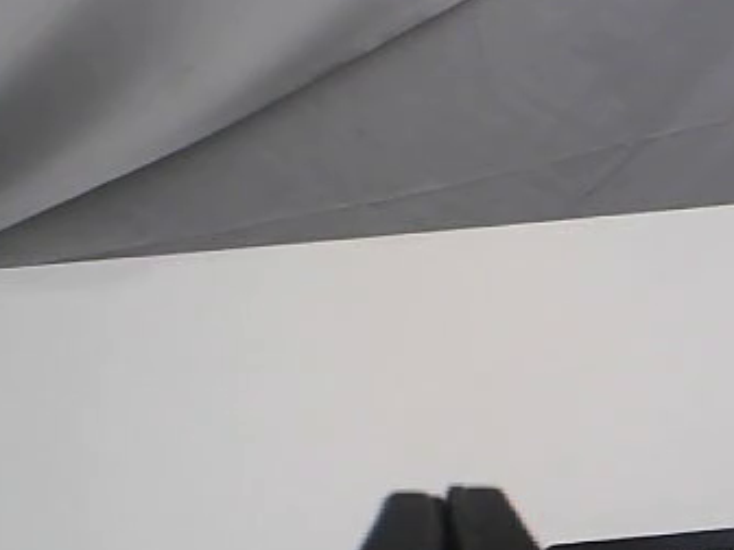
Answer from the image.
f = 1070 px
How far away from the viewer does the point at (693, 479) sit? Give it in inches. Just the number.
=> 16.9
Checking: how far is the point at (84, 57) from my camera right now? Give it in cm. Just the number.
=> 91.4
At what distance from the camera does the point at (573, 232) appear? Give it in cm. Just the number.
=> 62.6
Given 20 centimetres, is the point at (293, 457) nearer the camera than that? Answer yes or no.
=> No.
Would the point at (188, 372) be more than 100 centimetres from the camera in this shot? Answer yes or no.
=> No.
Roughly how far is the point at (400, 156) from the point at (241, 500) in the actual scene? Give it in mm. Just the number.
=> 608
